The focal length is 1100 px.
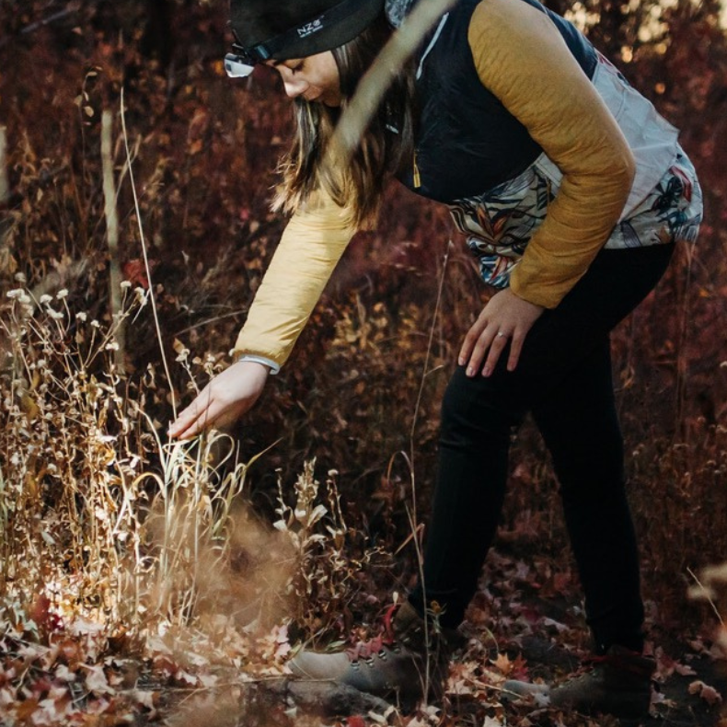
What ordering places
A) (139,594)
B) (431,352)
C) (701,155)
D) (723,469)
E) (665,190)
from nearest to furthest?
(665,190) → (139,594) → (723,469) → (431,352) → (701,155)

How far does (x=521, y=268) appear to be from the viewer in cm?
232

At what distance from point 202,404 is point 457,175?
0.77m

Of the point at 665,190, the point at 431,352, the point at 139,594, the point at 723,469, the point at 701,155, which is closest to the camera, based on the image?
the point at 665,190

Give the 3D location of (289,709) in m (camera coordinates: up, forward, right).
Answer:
(-0.80, 2.54, -0.17)

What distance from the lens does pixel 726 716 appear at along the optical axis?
10.3 ft

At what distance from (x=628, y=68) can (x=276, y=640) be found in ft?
12.5

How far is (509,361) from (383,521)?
1.96 m

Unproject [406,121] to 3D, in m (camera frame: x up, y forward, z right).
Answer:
(0.52, 2.33, 0.09)

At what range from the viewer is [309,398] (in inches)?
169

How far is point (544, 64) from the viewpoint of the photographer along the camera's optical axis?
2127 millimetres

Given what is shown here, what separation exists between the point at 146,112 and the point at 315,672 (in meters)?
3.55

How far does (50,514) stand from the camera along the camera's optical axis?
2.87 meters

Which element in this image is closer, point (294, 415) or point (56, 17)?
point (294, 415)

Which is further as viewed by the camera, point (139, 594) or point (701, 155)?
point (701, 155)

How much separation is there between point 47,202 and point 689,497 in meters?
2.56

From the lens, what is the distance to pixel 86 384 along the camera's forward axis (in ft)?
9.24

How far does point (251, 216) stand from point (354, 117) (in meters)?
2.28

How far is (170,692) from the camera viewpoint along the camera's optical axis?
249 centimetres

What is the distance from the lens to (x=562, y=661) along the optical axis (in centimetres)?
356

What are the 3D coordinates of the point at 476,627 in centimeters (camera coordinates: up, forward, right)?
(-89, 370, 38)

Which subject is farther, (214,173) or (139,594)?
(214,173)

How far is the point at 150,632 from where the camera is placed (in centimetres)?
279
